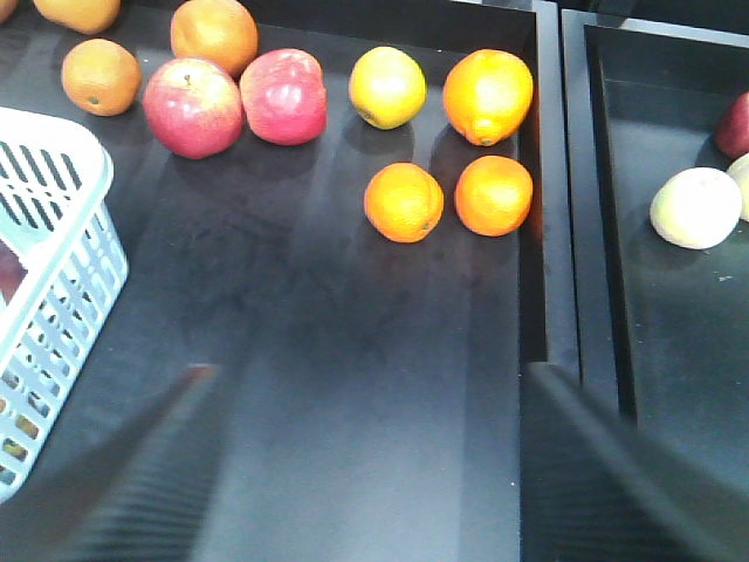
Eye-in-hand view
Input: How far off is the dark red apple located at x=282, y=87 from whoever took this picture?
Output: 563 mm
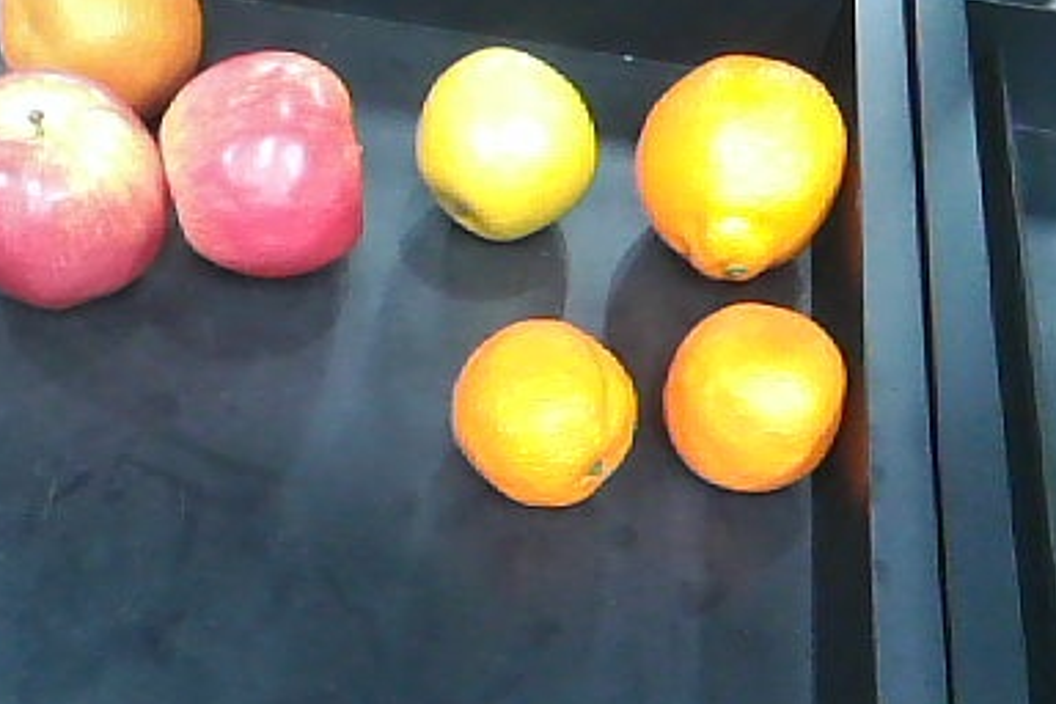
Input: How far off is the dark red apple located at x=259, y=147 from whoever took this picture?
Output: 564 mm
